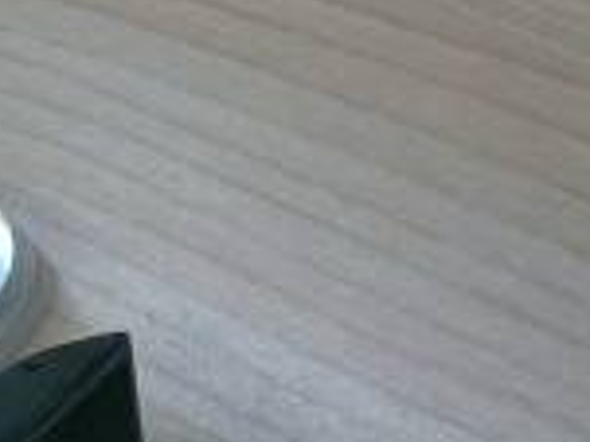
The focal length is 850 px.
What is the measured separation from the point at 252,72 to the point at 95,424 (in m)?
0.067

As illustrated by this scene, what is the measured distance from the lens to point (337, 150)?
0.121 m

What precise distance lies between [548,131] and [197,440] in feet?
0.206

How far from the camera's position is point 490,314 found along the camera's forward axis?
0.105 meters

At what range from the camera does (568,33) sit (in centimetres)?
12.6

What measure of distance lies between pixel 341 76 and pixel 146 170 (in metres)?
0.031

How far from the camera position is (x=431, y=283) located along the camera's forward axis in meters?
0.108

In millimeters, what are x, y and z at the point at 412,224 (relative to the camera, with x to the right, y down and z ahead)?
(16, 1, 113)

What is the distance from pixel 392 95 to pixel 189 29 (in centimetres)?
3.4

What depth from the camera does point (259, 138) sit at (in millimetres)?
125

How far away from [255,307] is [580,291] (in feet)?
0.136

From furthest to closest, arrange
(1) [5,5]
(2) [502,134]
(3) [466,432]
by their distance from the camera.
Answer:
(1) [5,5]
(2) [502,134]
(3) [466,432]

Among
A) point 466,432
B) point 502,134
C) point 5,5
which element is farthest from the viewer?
point 5,5

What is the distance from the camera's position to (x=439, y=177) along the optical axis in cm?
11.6

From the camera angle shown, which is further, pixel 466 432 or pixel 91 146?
pixel 91 146

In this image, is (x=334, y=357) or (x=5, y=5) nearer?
(x=334, y=357)

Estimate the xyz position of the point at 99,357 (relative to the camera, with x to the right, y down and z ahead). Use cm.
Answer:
(-1.7, 1.3, 8.1)

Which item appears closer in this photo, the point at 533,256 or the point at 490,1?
the point at 533,256

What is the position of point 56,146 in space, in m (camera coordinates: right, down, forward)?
(-0.033, -0.010, 0.129)

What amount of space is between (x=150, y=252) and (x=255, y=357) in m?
0.022

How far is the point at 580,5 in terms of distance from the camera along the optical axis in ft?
0.421

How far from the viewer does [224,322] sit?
0.111 metres

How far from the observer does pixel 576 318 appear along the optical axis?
0.102 meters
